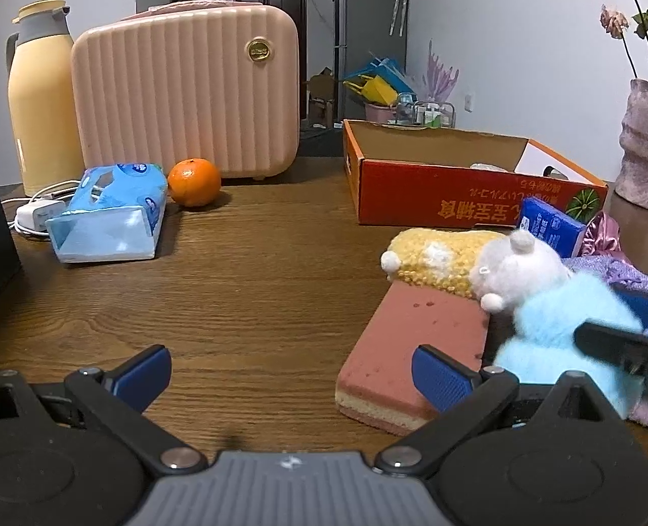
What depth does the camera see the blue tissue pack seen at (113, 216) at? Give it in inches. 11.7
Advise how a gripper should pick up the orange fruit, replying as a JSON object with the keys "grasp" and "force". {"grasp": "close the jaws around opposite sides at its widest part", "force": "gentle but firm enough to stop it rolling or slipping, without bruising it"}
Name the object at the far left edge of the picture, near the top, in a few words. A yellow flask or jug with a handle
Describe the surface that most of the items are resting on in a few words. A brown wood-grain tabletop
